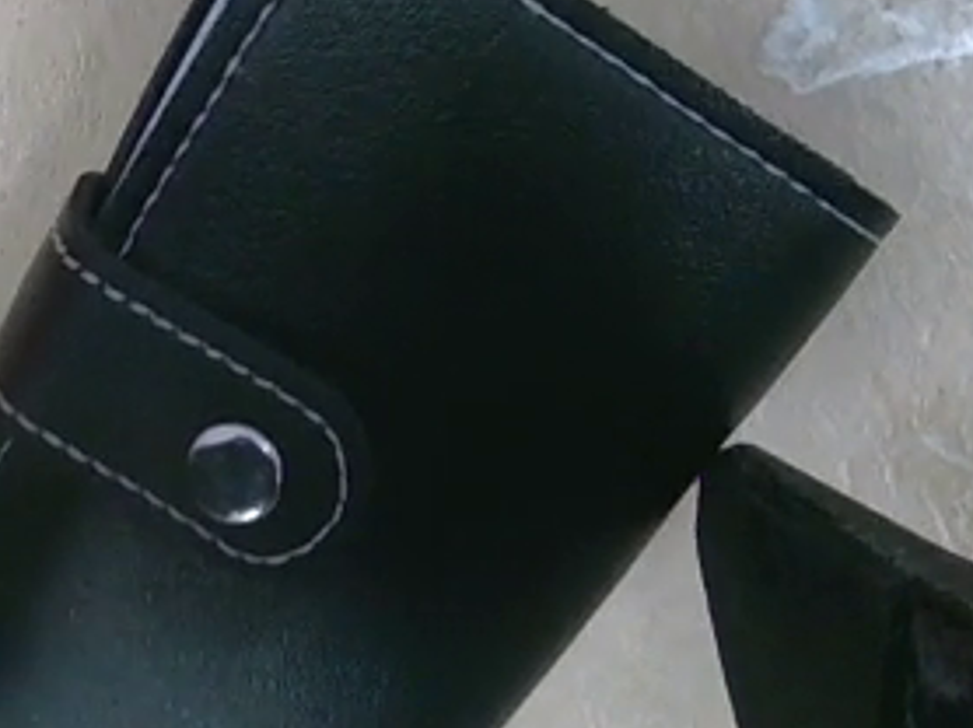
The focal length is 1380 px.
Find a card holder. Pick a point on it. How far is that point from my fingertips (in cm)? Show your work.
Where the fingertips would meet: at (289, 479), depth ≈ 15.0 cm
Card holder: at (421, 288), depth ≈ 13.0 cm
Ahead = object depth − fingertip depth = 13.0 − 15.0 = -2.0 cm
Right of the fingertips ≈ 1.3 cm
Down from the fingertips ≈ -2.0 cm
Distance = √(ahead² + right² + down²) = √((-2.0)² + 1.3² + (-2.0)²) = 3.1 cm
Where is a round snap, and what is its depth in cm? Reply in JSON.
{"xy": [232, 463], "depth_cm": 13.2}
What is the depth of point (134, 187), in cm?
12.9
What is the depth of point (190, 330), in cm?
12.9
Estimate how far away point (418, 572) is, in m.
0.139
